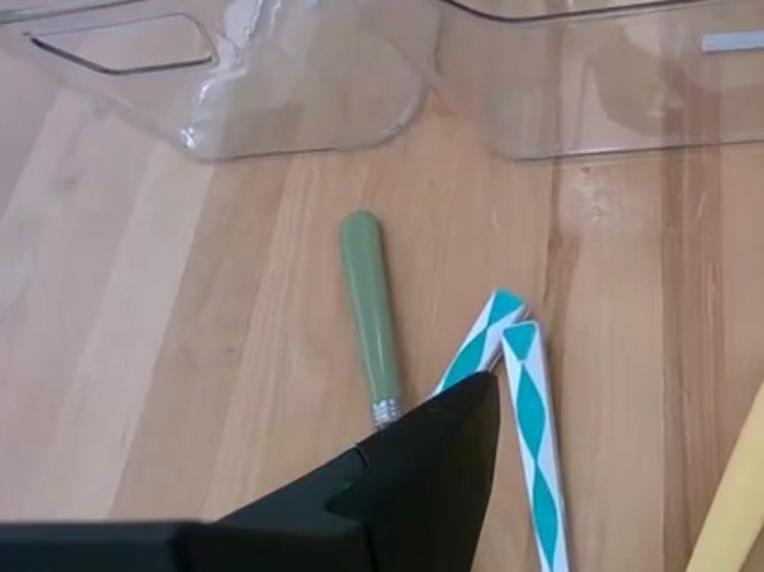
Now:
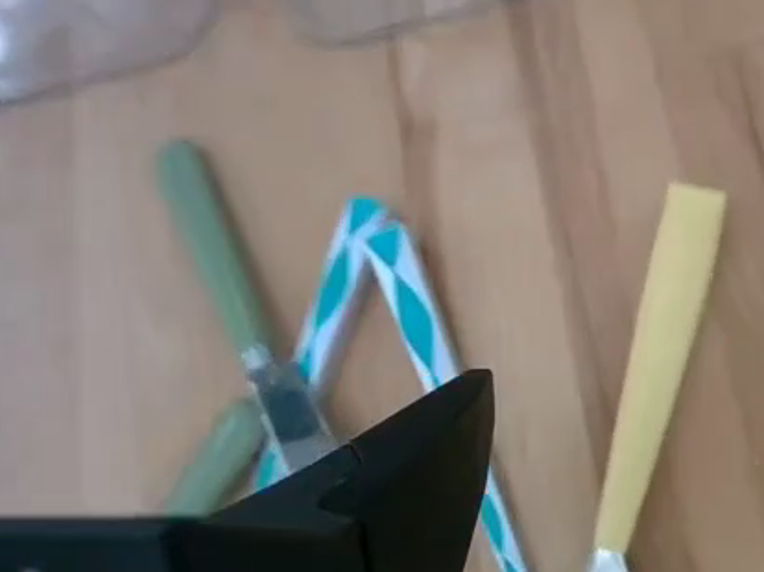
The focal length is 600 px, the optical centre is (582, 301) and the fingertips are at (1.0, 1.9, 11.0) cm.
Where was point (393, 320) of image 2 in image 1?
[511, 406]
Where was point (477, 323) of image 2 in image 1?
[584, 426]
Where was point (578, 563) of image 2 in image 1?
out of view
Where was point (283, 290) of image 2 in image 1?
[421, 358]
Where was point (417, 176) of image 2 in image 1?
[556, 285]
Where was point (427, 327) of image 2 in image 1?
[540, 420]
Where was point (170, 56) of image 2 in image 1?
[372, 142]
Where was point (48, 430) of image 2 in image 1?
[196, 433]
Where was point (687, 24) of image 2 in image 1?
out of view
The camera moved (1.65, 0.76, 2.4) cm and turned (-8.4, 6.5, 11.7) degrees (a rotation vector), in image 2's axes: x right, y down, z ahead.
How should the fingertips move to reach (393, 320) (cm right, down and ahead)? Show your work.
In image 1: (511, 406)
Lens distortion: small
With the camera's turn undone = (511, 406) rotated by (8.4, -6.5, -11.7) degrees = (457, 338)
Disparity in x = 457 − 393 = 64 px
Pixels from centre = 457 − 582 = -125 px
Depth = (focal length × move right − pixels from centre × move ahead) / disparity = (600 × 1.65 − (-125) × 2.4) / 64 = (990 − (-300)) / 64 = 1290 / 64 = 20.2 cm
Right of the camera = (x − centre x) × depth / focal length = (393 − 582) × 20.2 / 600 = -6.4 cm
Down from the camera = (y − centre y) × depth / focal length = (320 − 301) × 20.2 / 600 = 0.6 cm
From the fingertips = (right, down, depth) − fingertips = (-6.4, 0.6, 20.2) − (1.0, 1.9, 11.0) = (-7.4, -1.3, 9.2) cm
Between the fingers? no
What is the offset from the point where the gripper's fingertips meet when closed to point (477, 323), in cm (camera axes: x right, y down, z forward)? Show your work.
In image 1: (584, 426)
Lens distortion: small
With the camera's turn undone = (584, 426) rotated by (8.4, -6.5, -11.7) degrees = (533, 341)
Disparity in x = 533 − 477 = 56 px
Pixels from centre = 533 − 582 = -49 px
Depth = (focal length × move right − pixels from centre × move ahead) / disparity = (600 × 1.65 − (-49) × 2.4) / 56 = (990 − (-117.6)) / 56 = 1107.6 / 56 = 19.8 cm
Right of the camera = (x − centre x) × depth / focal length = (477 − 582) × 19.8 / 600 = -3.5 cm
Down from the camera = (y − centre y) × depth / focal length = (323 − 301) × 19.8 / 600 = 0.7 cm
From the fingertips = (right, down, depth) − fingertips = (-3.5, 0.7, 19.8) − (1.0, 1.9, 11.0) = (-4.5, -1.2, 8.8) cm
Between the fingers? no
